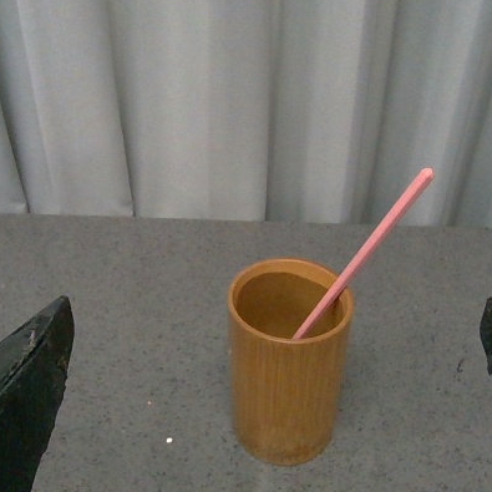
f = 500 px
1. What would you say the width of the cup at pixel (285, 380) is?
2.9 inches
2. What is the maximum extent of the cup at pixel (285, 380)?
5.9 inches
